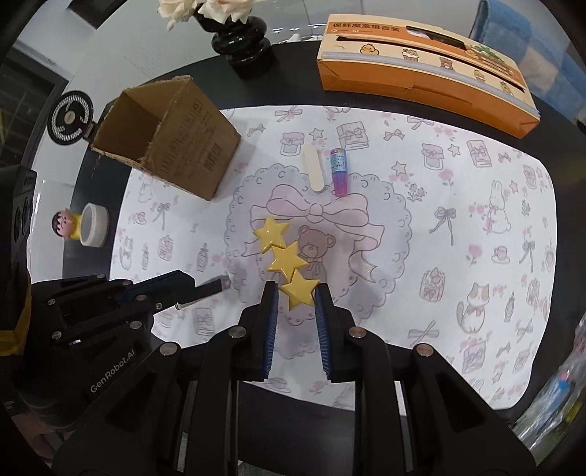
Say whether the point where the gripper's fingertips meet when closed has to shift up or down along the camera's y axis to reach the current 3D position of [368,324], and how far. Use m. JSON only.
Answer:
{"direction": "down", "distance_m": 0.069}

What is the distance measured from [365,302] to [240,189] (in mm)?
212

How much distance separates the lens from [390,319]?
22.6 centimetres

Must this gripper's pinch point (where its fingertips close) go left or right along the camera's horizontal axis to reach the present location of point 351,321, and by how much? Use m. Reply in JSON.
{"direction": "right", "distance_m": 0.023}

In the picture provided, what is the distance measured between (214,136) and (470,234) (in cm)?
33.6

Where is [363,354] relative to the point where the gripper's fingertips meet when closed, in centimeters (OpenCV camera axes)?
(2.3, 0.5, -6.3)

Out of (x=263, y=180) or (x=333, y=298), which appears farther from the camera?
(x=263, y=180)

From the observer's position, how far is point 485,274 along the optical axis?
0.201 meters

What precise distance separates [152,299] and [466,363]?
34.4 cm

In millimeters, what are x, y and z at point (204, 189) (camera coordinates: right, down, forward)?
(-115, -54, 272)

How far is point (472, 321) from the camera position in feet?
0.646

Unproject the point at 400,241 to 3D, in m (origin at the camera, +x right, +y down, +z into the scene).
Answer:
(0.120, 0.011, 0.236)

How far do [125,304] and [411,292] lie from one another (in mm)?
265

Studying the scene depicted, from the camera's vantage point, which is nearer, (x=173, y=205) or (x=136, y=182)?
(x=173, y=205)

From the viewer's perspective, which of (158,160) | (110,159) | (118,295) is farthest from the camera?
(110,159)

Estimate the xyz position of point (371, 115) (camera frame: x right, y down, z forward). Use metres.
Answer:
(0.104, -0.156, 0.263)

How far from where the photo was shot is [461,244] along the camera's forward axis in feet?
0.707

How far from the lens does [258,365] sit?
0.066 m

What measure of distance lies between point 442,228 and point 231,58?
15.63 inches

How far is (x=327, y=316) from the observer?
0.090 m

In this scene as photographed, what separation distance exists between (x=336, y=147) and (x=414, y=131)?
109 mm

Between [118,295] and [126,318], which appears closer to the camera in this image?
[126,318]

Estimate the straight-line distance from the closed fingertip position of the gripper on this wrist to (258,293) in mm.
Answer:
151

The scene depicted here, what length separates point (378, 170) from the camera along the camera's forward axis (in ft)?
0.828

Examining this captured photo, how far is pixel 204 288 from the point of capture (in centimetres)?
18.1

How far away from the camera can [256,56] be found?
27.9 centimetres

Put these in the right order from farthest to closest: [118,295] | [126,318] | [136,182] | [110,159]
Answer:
[110,159] > [136,182] > [118,295] > [126,318]
